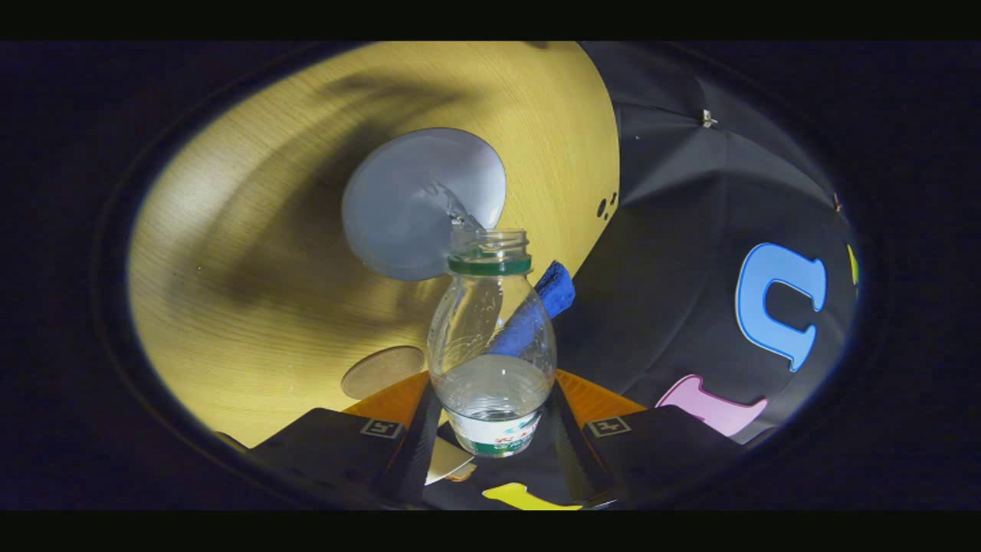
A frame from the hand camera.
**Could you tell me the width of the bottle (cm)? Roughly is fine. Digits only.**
6

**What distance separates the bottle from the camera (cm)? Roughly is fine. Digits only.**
10

